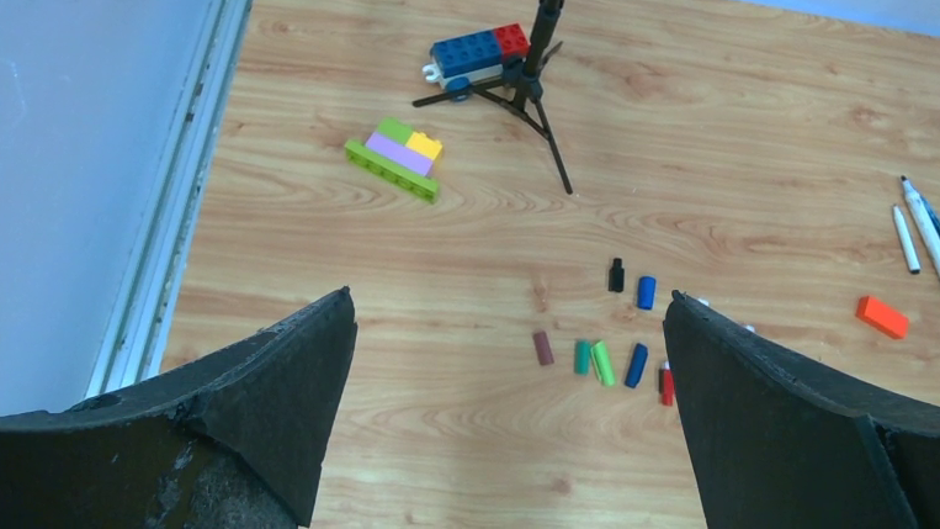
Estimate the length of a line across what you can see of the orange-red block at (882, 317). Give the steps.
True size ≈ 5.7 cm
Opposite edges: (859, 303), (906, 331)
Size in pixels = sqrt((906 - 859)^2 + (331 - 303)^2) = 55 px
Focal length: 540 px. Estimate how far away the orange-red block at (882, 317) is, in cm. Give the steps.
Distance from the camera = focal length * true size / size in pixels = 540 * 5.7 / 55 = 56.0 cm
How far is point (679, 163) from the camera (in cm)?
59.7
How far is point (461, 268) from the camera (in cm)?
51.3
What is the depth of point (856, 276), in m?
0.589
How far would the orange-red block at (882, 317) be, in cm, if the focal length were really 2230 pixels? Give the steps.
Distance from the camera = focal length * true size / size in pixels = 2230 * 5.7 / 55 = 231.1 cm
